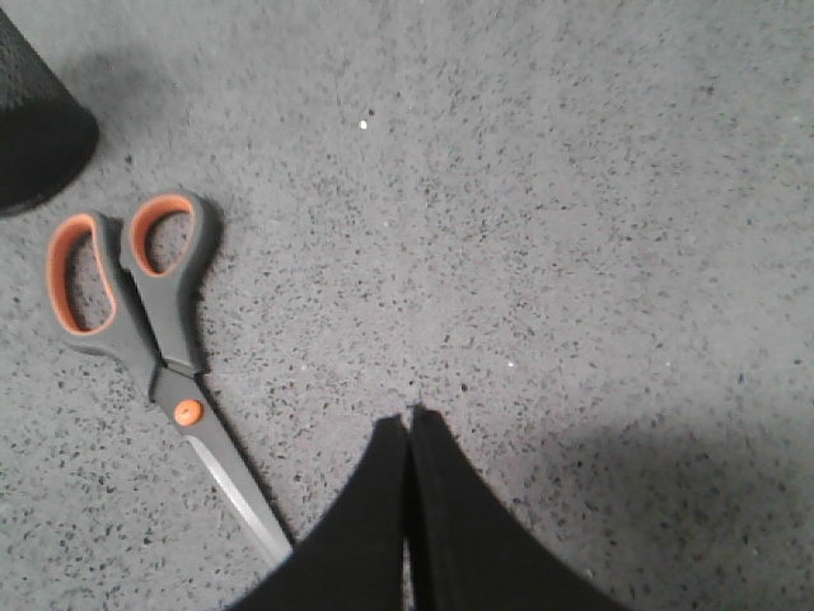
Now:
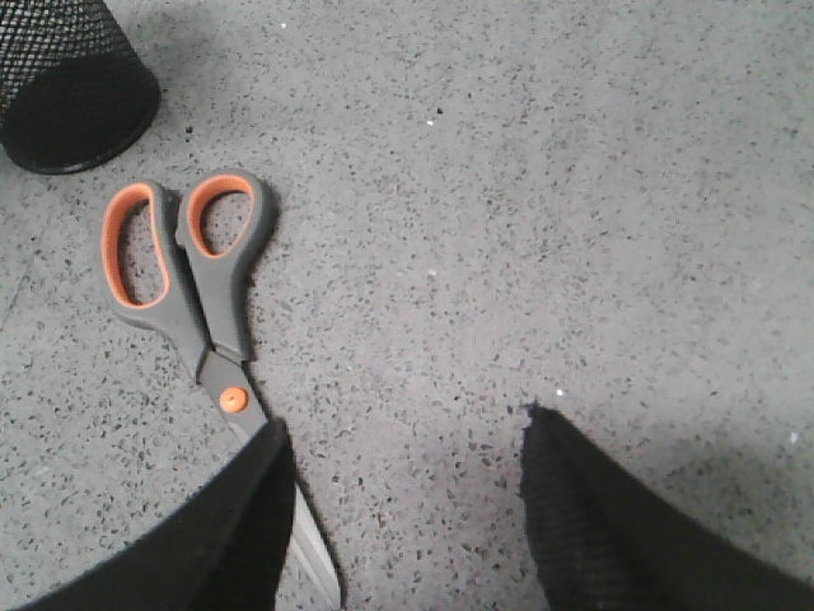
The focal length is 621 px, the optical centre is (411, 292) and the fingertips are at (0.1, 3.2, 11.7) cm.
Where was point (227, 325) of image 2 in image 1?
[177, 340]
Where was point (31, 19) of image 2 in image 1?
out of view
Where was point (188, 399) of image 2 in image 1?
[145, 418]
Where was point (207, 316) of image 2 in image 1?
[157, 334]
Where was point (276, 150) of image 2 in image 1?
[215, 168]
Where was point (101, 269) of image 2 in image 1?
[48, 302]
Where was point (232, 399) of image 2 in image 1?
[186, 411]
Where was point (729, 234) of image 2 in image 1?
[660, 193]
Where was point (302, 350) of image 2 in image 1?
[254, 356]
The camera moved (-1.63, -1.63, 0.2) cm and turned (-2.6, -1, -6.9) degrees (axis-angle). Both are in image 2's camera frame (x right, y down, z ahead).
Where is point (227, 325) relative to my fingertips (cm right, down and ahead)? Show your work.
In image 1: (177, 340)
Lens distortion: small
Without the rotation = (177, 340) rotated by (2.6, 1, 6.9) degrees = (187, 284)
Disparity in y = 284 − 325 = -41 px
Pixels from centre = 284 − 292 = -8 px
Depth = (focal length × move down − pixels from centre × move ahead) / disparity = (621 × (-1.63) − (-8) × 0.2) / (-41) = (-1012.23 − (-1.6)) / (-41) = -1010.63 / (-41) = 24.6 cm
Right of the camera = (x − centre x) × depth / focal length = (227 − 411) × 24.6 / 621 = -7.3 cm
Down from the camera = (y − centre y) × depth / focal length = (325 − 292) × 24.6 / 621 = 1.3 cm
Offset = (right, down, depth) − fingertips = (-7.3, 1.3, 24.6) − (0.1, 3.2, 11.7) = (-7.4, -1.9, 12.9) cm
Would the fingertips close on that exact spot? no
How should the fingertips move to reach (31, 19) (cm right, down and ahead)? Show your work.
In image 1: out of view, so can't triangulate
Estimated depth ≈ 25.8 cm
Right of the camera ≈ -15.7 cm
Down from the camera ≈ -11.2 cm
Offset = (right, down, depth) − fingertips = (-15.7, -11.2, 25.8) − (0.1, 3.2, 11.7) = (-15.8, -14.4, 14.1) cm
Would the fingertips close on that exact spot? no
